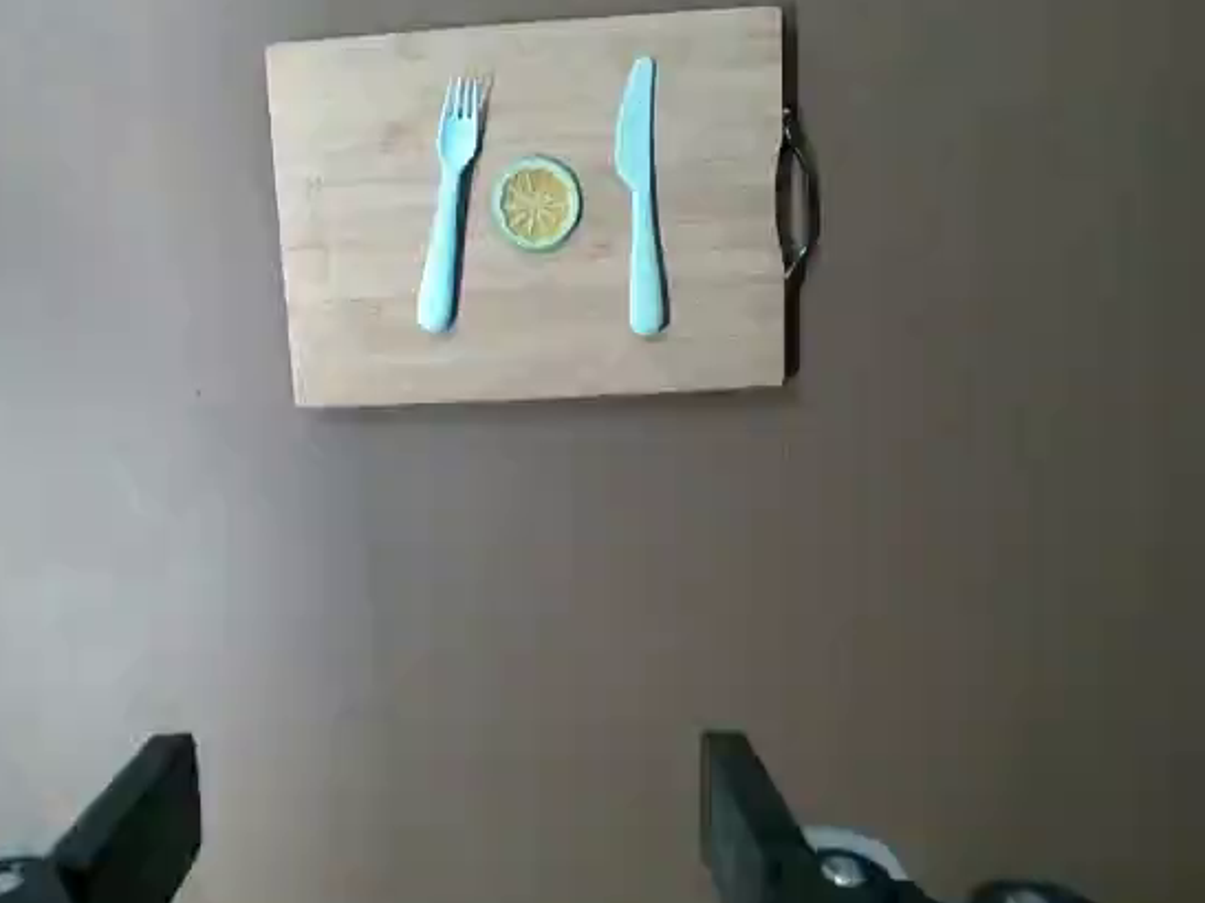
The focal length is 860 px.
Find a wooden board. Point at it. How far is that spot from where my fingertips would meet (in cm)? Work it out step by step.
Where the fingertips would meet: pixel (456, 740), depth ≈ 15.6 cm
Wooden board: pixel (355, 102), depth ≈ 56.2 cm
Forward = object depth − fingertip depth = 56.2 − 15.6 = 40.6 cm
Right of the fingertips ≈ -8.9 cm
Down from the fingertips ≈ -27.9 cm
Straight-line distance = √(forward² + right² + down²) = √(40.6² + (-8.9)² + (-27.9)²) = 50.1 cm
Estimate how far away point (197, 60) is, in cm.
57.5
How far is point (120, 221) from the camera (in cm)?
59.6
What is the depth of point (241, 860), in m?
0.67
